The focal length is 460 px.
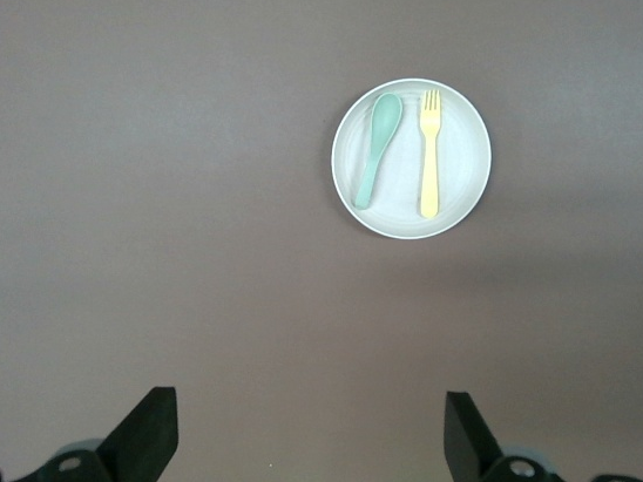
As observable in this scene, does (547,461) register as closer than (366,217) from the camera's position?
No

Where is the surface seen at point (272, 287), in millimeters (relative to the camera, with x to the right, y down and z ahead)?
(-67, 65, 638)

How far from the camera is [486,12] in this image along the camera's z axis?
552 millimetres

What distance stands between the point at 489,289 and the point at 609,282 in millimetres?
163

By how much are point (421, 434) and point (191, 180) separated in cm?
49.2

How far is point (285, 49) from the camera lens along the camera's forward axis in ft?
1.89

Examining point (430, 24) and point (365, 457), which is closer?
point (430, 24)

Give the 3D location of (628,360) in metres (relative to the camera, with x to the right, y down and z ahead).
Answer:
(0.436, 0.170, 0.621)

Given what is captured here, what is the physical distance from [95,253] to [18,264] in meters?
0.12

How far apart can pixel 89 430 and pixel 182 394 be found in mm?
162

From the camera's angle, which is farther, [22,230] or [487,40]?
[22,230]

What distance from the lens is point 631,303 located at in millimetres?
605

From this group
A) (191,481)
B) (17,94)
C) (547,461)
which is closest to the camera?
(17,94)

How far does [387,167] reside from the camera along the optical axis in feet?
1.95

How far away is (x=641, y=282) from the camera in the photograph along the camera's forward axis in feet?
1.97

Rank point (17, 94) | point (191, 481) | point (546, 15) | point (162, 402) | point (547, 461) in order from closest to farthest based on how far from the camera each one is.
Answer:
1. point (162, 402)
2. point (546, 15)
3. point (17, 94)
4. point (547, 461)
5. point (191, 481)

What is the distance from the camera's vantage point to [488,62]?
0.56m

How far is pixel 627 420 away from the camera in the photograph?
2.090 ft

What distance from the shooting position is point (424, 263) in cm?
61.7

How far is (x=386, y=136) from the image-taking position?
0.58 meters

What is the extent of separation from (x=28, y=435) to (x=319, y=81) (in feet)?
2.25

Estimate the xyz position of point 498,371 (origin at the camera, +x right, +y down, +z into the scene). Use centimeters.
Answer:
(25.3, 18.7, 63.7)

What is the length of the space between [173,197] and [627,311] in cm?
64.4
